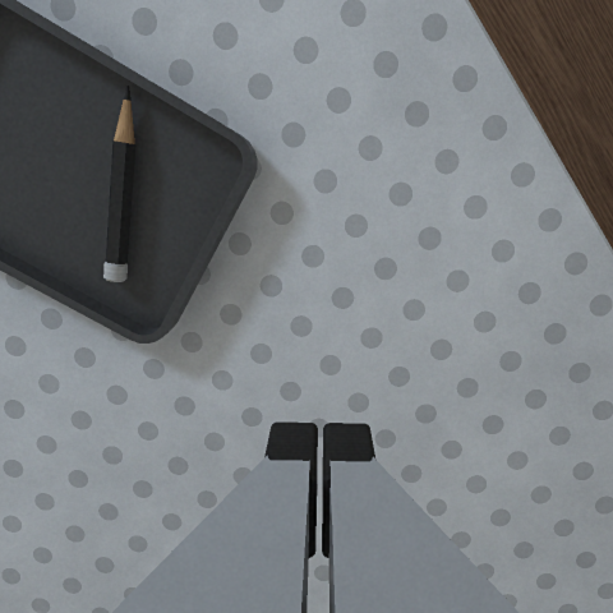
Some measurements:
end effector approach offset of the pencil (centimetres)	14.0
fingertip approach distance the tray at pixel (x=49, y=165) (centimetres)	15.0
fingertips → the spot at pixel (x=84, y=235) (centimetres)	18.9
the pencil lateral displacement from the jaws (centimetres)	left 9.0
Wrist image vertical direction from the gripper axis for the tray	up
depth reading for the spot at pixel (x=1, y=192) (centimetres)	23.3
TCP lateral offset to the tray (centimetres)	left 12.6
